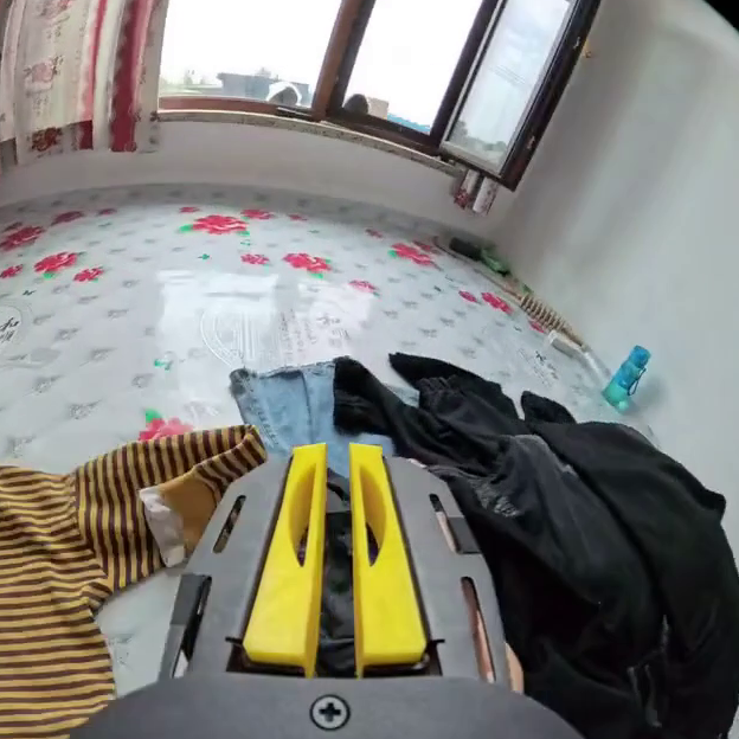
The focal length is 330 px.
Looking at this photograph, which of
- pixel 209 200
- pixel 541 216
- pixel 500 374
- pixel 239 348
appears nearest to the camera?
pixel 239 348

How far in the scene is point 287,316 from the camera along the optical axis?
76.4 centimetres

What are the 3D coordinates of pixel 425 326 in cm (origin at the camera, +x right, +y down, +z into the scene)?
(16.0, -12.6, 96.4)

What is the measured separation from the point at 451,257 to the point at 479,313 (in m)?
0.54

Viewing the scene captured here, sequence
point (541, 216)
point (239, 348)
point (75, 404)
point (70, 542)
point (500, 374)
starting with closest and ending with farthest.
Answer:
point (70, 542) → point (75, 404) → point (239, 348) → point (500, 374) → point (541, 216)

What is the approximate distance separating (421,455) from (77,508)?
0.50 metres

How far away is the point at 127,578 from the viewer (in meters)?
0.26

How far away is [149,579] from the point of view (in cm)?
27.5

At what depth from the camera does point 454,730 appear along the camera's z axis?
0.099ft

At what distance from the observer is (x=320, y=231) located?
127.1 centimetres

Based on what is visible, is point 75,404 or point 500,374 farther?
point 500,374

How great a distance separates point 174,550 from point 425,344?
29.45 inches

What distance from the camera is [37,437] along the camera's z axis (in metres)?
0.34

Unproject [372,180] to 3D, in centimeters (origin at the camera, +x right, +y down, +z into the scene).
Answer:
(3.9, -91.3, 151.9)

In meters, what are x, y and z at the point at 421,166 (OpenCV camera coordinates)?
(0.271, -0.995, 1.511)

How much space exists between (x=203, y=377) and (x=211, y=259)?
1.601ft

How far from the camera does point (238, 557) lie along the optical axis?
0.211 ft

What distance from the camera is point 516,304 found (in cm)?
145.0

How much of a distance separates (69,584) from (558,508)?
0.62m

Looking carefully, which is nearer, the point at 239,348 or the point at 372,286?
the point at 239,348

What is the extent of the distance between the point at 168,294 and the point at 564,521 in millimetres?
878

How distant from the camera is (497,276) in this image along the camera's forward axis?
5.394 feet
